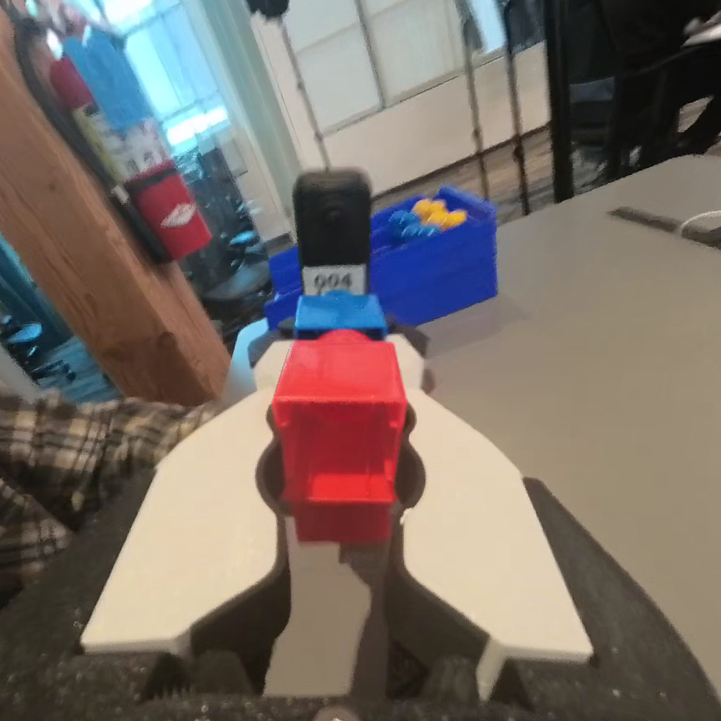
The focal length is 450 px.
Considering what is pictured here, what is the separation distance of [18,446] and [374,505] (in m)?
0.40

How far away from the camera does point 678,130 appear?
221.2cm

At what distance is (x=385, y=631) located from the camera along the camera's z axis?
0.25 meters

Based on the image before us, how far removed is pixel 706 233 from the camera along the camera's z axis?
0.54 m

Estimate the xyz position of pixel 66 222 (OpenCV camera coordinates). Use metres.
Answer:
(-0.462, -0.205, 0.719)

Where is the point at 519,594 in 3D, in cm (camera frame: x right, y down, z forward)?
(2.5, 3.7, 6.5)

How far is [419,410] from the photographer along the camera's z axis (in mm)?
115

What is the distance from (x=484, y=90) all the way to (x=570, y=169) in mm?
4099

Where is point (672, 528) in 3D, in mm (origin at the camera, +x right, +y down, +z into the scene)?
(180, 100, 255)

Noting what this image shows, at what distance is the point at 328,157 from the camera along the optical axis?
4810mm

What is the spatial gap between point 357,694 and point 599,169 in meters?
3.80

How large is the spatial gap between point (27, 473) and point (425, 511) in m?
0.43

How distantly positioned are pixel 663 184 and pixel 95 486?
82.6cm

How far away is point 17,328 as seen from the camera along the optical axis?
3595mm

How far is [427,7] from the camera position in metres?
4.59

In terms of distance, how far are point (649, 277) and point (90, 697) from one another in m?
0.57

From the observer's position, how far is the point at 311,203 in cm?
26.7

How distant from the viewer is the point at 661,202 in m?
0.65
